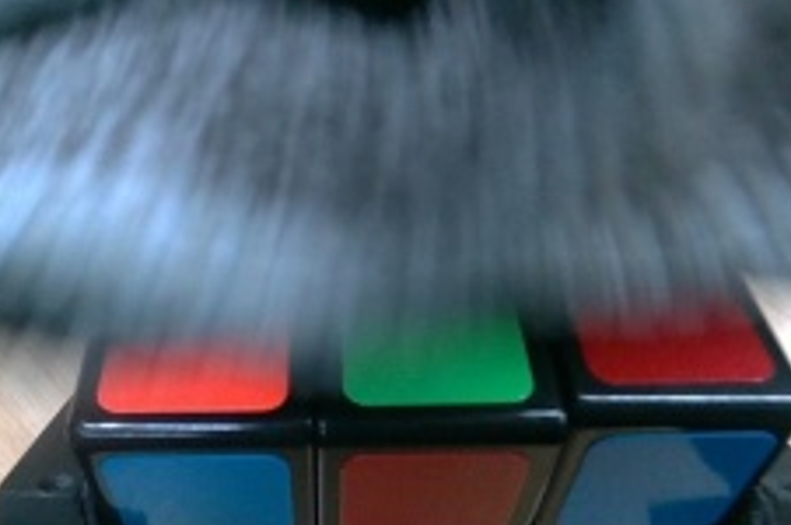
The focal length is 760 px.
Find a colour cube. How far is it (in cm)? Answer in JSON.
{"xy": [432, 509], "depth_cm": 7.1}
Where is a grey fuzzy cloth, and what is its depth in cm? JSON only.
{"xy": [544, 169], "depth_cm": 6.1}
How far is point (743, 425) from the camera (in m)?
0.064
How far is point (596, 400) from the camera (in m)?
0.063
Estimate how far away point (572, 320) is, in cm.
6.9
